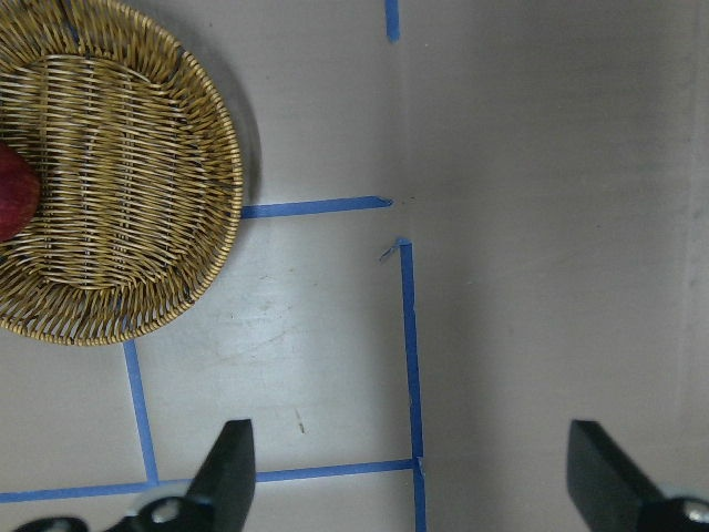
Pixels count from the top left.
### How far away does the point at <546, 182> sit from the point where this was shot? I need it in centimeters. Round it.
41 cm, roughly.

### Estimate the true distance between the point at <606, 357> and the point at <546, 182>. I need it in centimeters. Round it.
Looks like 16 cm.

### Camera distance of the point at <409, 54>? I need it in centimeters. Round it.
Close to 39 cm.

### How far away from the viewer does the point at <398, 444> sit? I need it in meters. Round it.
The depth is 0.46 m.

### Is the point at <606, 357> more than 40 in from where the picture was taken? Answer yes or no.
no

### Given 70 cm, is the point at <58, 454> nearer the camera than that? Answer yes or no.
yes

